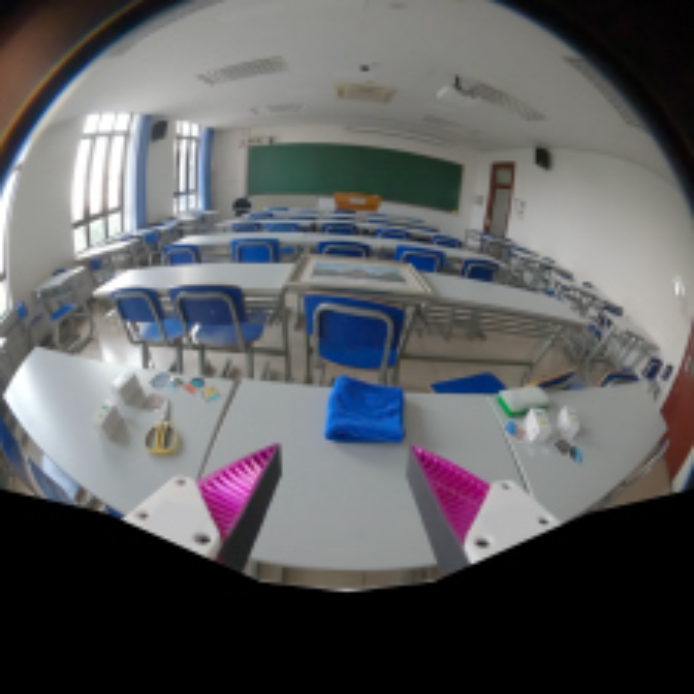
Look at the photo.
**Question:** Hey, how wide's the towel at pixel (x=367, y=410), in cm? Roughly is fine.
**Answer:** About 15 centimetres

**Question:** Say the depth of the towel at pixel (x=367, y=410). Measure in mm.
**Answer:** About 525 millimetres

